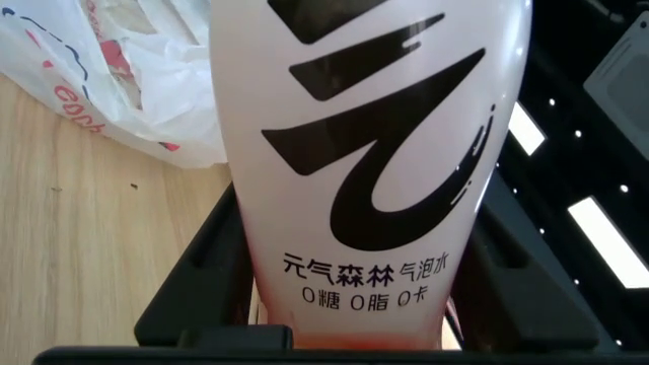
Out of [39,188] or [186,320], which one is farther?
[39,188]

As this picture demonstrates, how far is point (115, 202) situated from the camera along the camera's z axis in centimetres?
20.2

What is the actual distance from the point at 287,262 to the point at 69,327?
0.127 m

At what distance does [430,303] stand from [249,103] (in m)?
0.064

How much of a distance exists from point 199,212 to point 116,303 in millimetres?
142

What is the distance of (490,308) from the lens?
0.074 meters

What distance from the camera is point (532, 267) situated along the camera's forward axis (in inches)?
3.07

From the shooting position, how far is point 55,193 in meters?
0.163

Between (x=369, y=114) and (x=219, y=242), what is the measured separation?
0.176ft

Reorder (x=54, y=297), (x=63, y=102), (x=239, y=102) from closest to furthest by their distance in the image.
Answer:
(x=239, y=102) < (x=54, y=297) < (x=63, y=102)

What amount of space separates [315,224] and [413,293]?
0.030 m

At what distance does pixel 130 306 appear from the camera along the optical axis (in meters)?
0.175

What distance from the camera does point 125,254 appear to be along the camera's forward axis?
0.618 feet

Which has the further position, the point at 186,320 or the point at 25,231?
the point at 25,231

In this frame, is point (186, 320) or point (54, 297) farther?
point (54, 297)

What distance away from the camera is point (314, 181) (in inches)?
2.49

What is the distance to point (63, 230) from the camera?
6.18 inches

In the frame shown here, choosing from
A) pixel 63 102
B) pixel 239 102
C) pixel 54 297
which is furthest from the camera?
pixel 63 102

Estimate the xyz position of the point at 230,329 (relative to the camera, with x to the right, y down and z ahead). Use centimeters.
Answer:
(-1.8, 2.7, 6.2)

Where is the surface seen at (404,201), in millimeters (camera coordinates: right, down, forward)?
(16, 4, 65)

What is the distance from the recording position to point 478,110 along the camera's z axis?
0.060m

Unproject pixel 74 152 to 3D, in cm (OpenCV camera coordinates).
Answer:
(-14.4, -1.7, 18.9)
